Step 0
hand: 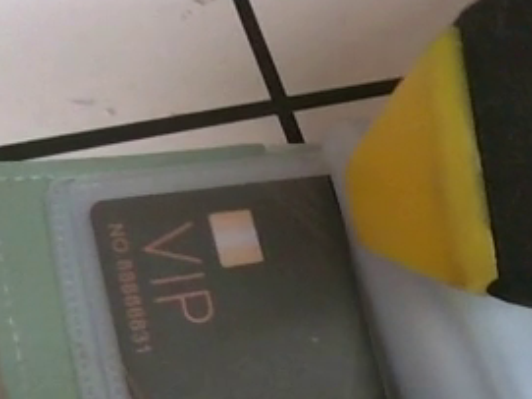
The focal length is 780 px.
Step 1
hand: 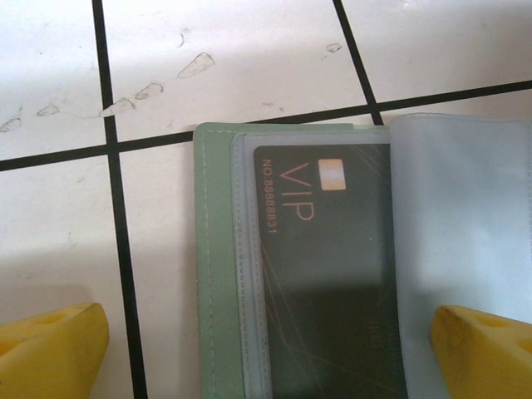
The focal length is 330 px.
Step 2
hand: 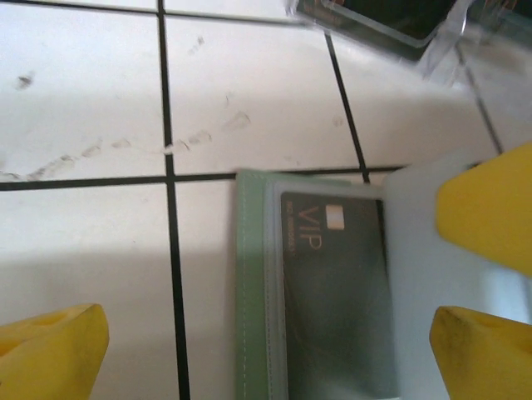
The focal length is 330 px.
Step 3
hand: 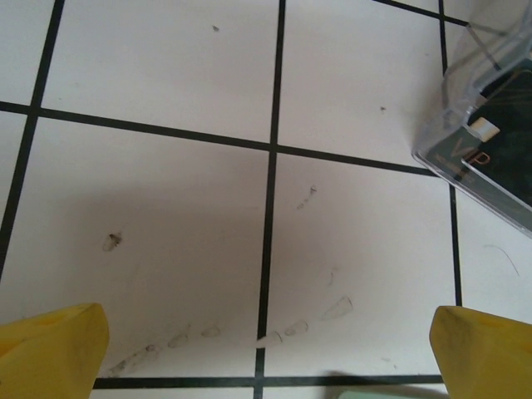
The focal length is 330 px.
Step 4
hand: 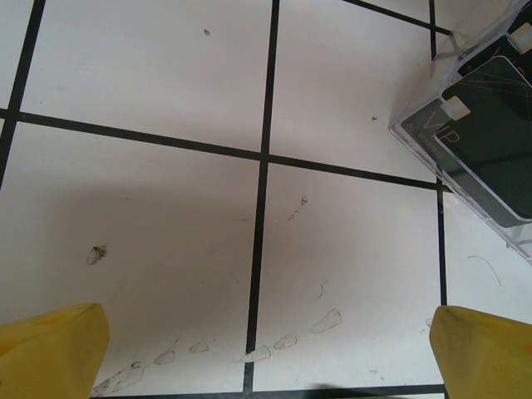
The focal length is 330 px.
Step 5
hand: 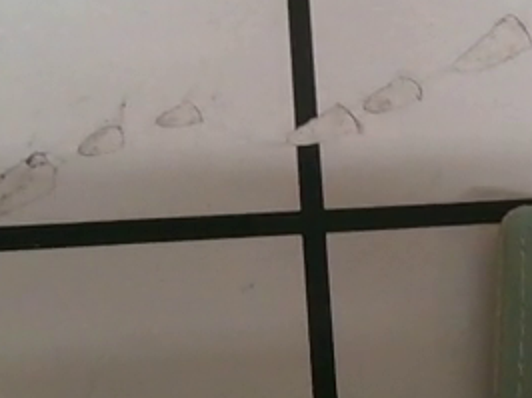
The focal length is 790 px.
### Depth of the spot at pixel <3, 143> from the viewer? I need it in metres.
0.129 meters.

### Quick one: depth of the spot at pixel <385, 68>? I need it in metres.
0.135 meters.

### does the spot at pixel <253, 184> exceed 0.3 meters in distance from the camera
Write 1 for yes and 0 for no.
0

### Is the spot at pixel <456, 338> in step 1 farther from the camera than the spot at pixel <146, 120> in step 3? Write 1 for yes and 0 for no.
0

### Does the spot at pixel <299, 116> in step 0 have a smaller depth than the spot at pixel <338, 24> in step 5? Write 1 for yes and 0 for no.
0

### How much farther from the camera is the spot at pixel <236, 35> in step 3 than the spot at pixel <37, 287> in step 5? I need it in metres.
0.034 meters.

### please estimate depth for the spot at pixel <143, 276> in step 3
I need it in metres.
0.129 meters.

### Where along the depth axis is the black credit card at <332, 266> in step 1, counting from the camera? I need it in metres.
0.104 meters.

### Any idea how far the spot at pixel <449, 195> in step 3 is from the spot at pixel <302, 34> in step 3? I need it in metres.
0.114 meters.

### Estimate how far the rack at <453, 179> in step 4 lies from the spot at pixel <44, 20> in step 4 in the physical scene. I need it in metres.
0.206 meters.

